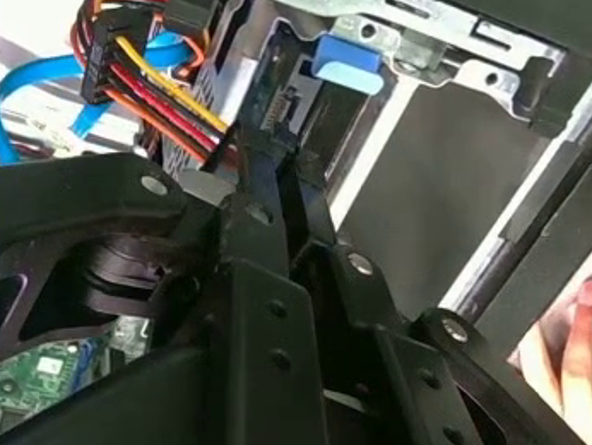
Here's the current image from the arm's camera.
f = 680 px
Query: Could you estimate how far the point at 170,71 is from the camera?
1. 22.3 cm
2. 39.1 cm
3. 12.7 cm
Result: 1
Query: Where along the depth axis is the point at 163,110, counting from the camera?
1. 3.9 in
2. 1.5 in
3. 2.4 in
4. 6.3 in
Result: 4
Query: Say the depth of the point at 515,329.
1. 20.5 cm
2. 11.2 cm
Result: 1
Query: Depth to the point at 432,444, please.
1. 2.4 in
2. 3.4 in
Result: 2
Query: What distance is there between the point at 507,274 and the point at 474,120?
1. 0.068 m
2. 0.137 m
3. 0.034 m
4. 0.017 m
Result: 1
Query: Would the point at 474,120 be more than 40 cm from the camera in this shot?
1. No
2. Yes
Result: 1
